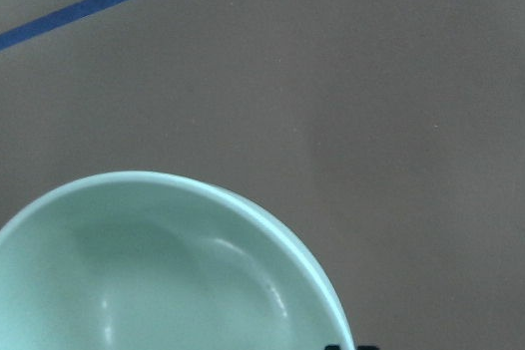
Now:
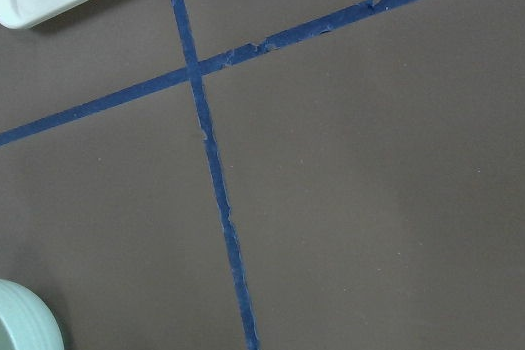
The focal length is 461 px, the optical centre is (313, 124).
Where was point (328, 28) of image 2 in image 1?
out of view
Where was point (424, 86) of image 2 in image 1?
out of view
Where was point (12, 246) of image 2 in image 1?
[184, 133]
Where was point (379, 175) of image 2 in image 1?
out of view
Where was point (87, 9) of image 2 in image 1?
out of view
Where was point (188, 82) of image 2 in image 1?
out of view
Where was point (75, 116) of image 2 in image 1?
out of view
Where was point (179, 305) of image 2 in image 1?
[496, 180]
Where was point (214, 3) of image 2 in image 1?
out of view
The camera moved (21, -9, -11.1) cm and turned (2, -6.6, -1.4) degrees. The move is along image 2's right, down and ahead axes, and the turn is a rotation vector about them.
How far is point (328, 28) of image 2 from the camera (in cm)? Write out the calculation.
Same point in image 1: out of view, so can't triangulate
Estimated depth ≈ 28.2 cm
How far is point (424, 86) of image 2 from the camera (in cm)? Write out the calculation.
Same point in image 1: out of view, so can't triangulate
Estimated depth ≈ 26.2 cm
